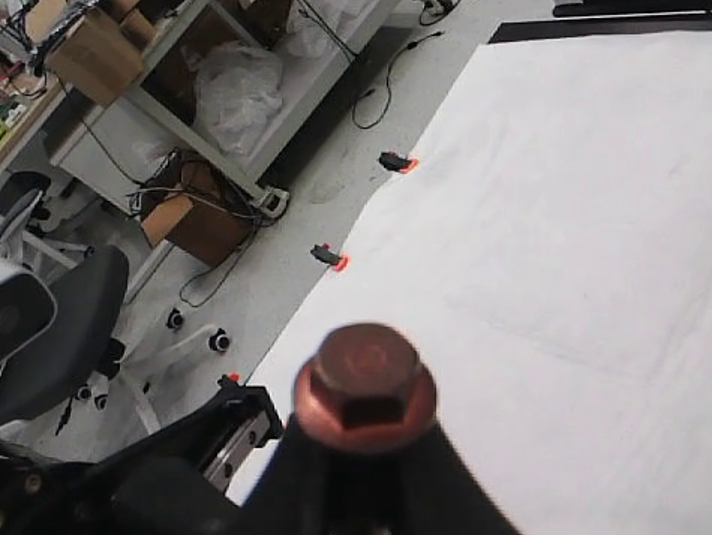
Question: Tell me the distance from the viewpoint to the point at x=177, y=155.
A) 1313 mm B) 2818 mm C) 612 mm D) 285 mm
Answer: B)

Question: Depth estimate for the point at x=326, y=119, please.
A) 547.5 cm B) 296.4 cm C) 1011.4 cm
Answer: B)

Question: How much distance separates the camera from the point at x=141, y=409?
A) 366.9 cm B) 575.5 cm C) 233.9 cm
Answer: C)

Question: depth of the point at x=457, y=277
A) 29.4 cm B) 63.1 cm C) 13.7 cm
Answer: B)

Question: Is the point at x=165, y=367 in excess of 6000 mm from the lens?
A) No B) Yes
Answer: A)

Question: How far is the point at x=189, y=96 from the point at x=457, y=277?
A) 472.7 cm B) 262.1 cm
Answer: B)

